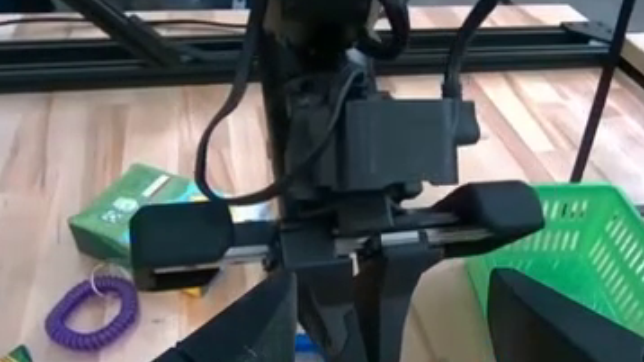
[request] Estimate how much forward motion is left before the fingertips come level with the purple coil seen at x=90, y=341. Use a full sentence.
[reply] The remaining forward travel before the fingers are even with the purple coil seen at x=90, y=341 is 19 centimetres.
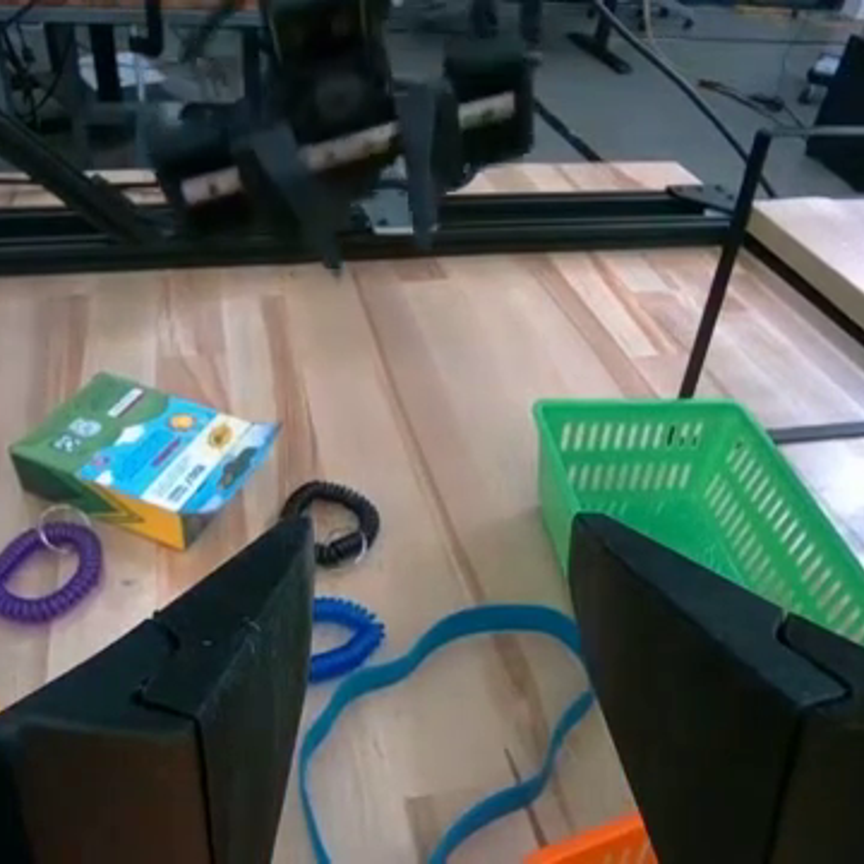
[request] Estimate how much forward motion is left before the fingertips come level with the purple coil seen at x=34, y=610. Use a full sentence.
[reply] The remaining forward travel before the fingers are even with the purple coil seen at x=34, y=610 is 19 centimetres.
